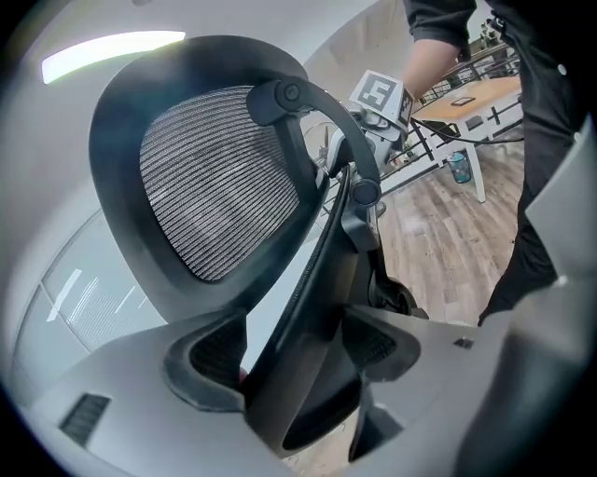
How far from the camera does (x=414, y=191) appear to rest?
134.2 centimetres

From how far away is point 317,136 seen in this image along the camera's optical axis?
150.6cm

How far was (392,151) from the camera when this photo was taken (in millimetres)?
206

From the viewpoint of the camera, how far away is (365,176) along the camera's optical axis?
0.348 ft

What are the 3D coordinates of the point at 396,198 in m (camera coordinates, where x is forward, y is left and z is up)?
(1.520, -1.226, 0.490)

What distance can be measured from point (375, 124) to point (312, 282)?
0.915 ft

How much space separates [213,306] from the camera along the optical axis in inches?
3.22

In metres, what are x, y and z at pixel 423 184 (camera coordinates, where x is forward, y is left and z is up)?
(1.274, -1.471, 0.626)

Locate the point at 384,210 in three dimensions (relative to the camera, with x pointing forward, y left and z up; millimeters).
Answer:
(1542, -1046, 340)

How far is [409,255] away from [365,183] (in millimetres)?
1200

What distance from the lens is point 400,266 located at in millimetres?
962

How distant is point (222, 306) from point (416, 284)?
1138 millimetres

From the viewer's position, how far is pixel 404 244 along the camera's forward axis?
3.461ft

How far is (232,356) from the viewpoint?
0.200 ft

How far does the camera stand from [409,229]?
1099mm
